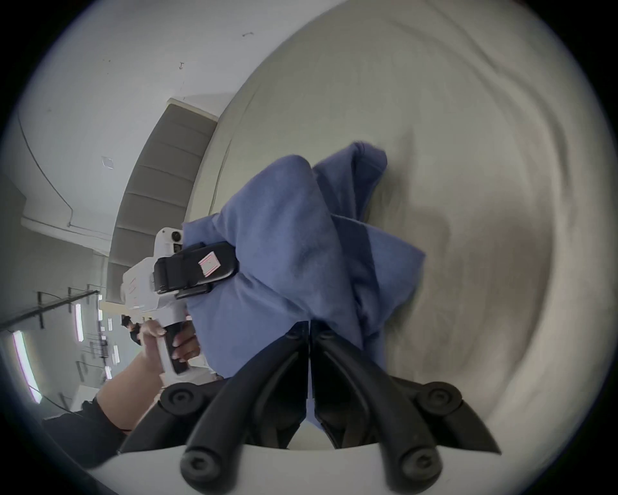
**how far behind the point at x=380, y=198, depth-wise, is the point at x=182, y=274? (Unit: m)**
0.052 meters

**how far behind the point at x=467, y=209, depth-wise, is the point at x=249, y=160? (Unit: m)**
0.192 meters

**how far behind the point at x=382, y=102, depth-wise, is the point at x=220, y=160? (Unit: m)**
0.310 meters

